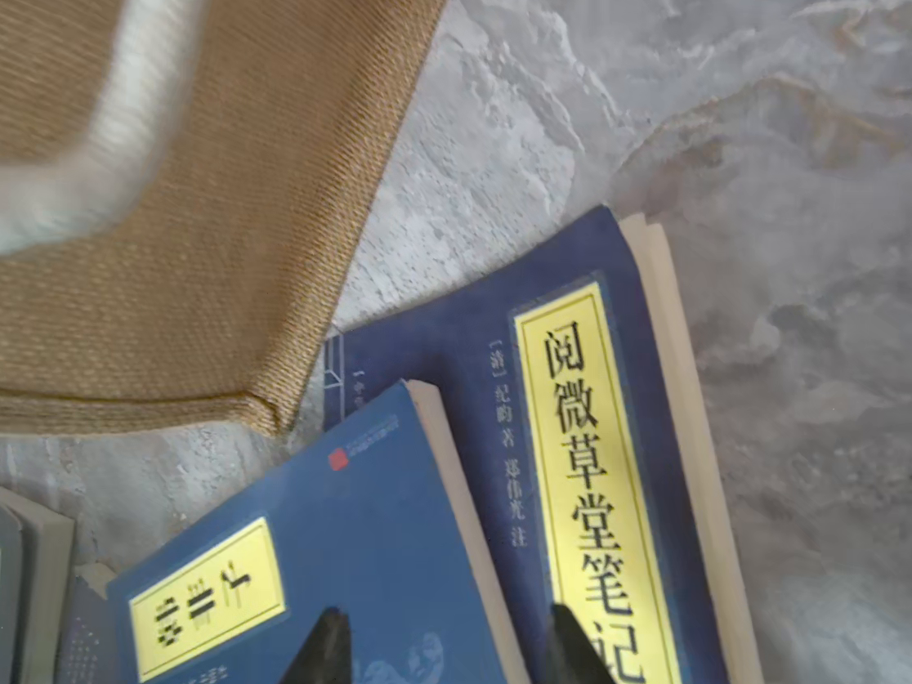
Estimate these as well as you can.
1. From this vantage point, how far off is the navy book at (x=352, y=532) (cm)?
Its depth is about 16.9 cm.
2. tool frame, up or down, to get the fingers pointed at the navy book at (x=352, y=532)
The gripper should go down.
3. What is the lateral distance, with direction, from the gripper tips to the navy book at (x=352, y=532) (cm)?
It comes to 3.1 cm left.
